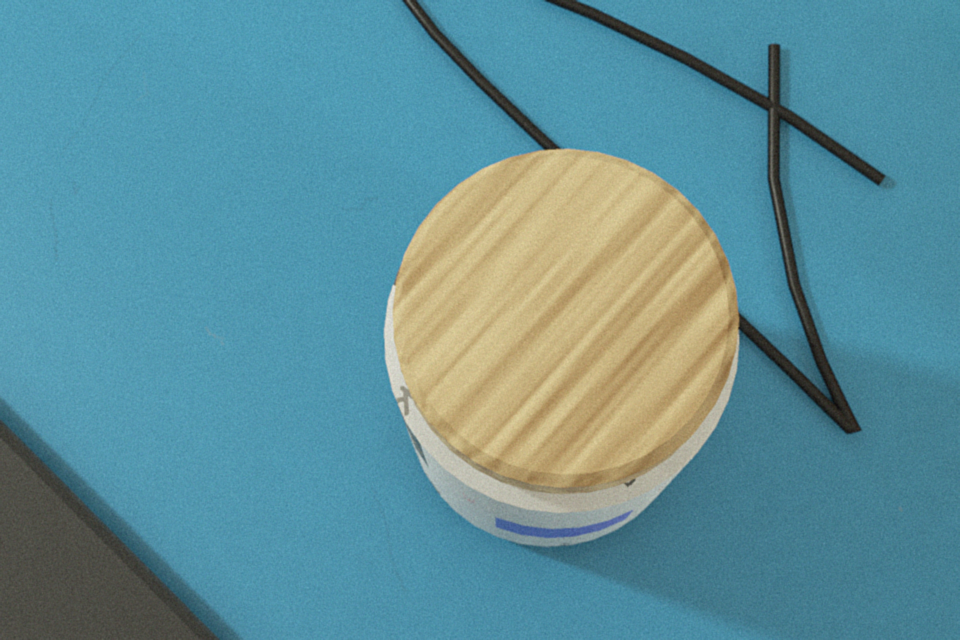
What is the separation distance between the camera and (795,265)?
0.40 m

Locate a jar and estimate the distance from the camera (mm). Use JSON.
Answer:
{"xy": [560, 343], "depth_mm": 283}

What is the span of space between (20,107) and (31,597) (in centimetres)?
12.2

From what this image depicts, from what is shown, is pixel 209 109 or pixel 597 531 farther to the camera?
pixel 209 109

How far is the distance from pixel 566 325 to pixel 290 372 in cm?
12.6

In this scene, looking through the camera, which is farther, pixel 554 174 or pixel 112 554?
pixel 112 554

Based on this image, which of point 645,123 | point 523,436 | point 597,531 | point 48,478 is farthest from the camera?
point 645,123

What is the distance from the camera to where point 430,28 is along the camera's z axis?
40.8cm

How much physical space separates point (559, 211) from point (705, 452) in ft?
0.39

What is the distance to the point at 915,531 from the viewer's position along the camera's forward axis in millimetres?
384

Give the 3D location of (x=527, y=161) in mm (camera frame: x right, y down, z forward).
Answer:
(8, -28, 290)

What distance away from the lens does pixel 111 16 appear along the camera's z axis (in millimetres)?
413

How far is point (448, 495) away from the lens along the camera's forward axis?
1.161 feet

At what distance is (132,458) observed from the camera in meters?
0.39

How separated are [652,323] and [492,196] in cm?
3.6

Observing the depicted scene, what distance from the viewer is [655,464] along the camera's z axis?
0.929 feet

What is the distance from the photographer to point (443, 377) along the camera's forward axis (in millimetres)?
282

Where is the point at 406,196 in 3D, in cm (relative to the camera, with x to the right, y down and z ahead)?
(-1.8, -3.0, 40.3)
